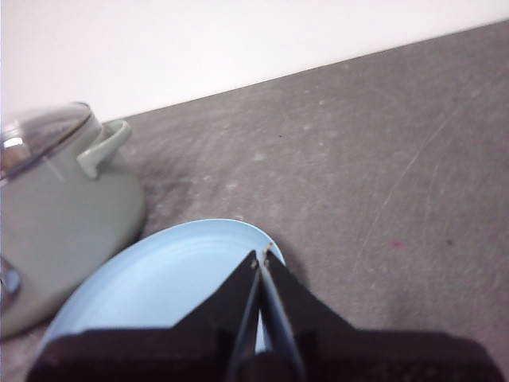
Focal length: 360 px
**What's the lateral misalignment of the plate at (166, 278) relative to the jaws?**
left by 3.4 in

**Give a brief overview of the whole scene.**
A light blue plate rests on a grey-brown surface, next to a grey-green pot with a clear lid on the left. Dark gripper fingers reach in from the bottom edge, and a pale area is visible beyond the surface at the top.

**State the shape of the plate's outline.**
The plate has a rounded, circular outline.

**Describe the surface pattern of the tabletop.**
It is a dull grey-brown with a fine, mottled speckle and a few faint marks.

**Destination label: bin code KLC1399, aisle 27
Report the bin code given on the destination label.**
KLC1399

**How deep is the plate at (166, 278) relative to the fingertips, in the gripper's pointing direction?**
~6.3 in

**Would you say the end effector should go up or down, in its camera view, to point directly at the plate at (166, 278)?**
down

